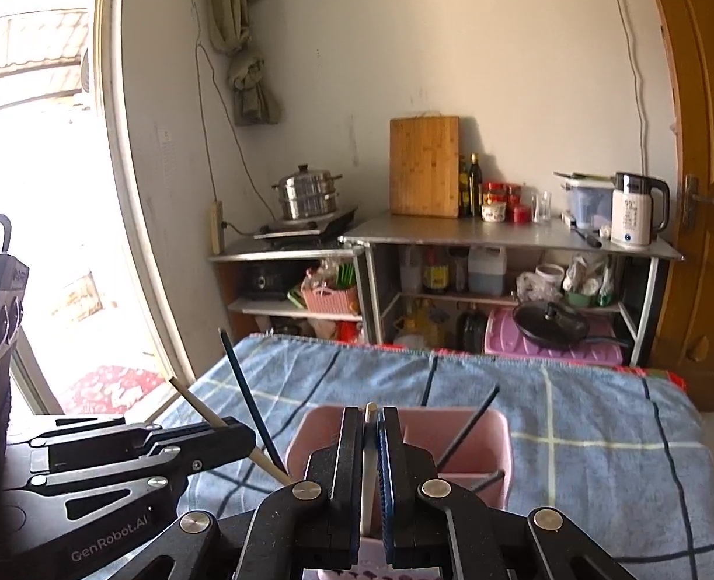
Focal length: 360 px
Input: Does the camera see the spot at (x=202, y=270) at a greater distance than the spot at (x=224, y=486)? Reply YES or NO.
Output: YES
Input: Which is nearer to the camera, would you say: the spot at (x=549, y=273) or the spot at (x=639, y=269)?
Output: spot at (x=639, y=269)
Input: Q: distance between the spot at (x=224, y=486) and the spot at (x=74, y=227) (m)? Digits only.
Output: 3.32
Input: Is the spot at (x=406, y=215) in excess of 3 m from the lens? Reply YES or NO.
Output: NO
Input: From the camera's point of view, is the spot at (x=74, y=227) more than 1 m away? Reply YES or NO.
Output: YES
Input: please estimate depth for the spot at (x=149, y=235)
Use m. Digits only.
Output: 1.25
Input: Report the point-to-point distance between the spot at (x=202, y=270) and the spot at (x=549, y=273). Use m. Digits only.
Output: 1.52
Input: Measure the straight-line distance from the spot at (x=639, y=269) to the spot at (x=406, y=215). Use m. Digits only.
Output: 1.03
